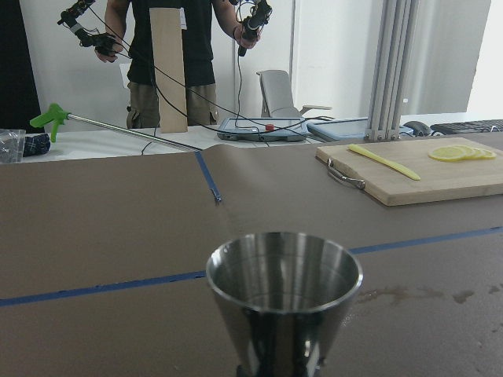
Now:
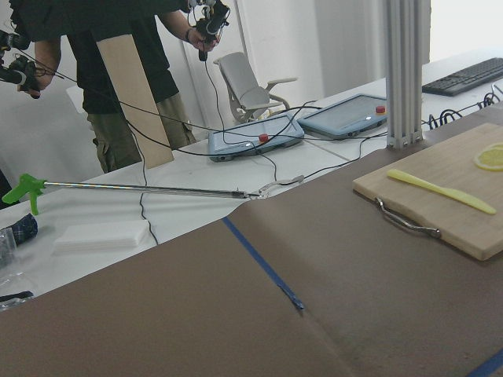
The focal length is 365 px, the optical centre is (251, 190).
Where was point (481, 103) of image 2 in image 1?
hidden
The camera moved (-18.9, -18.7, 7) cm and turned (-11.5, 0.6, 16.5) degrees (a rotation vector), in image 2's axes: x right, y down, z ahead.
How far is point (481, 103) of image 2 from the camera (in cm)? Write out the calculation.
In image 1: hidden, so can't triangulate
Depth ≈ 88.1 cm
